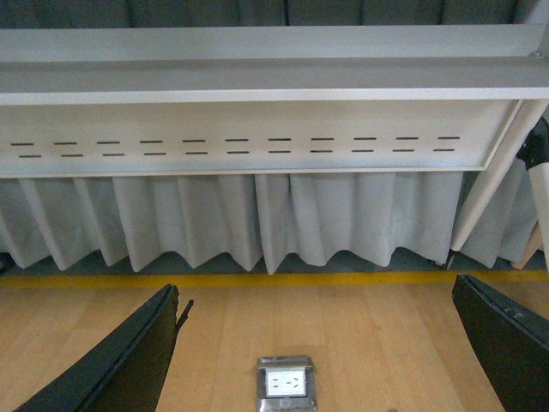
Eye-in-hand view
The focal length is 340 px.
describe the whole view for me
A light wood-look surface fills the lower half, with a small metal-framed fixture near the bottom and dark gripper fingers coming in from both sides. Behind it are a yellow strip, a pleated grey curtain and a pale slotted panel running across the frame.
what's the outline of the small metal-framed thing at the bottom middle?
It's roughly rectangular, with a lighter rectangle set inside it.
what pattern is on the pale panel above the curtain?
It has two staggered rows of short dark horizontal slots.
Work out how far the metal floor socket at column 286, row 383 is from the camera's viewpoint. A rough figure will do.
around 67 centimetres
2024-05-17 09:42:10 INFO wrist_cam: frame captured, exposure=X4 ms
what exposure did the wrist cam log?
The logged exposure is X4 ms.
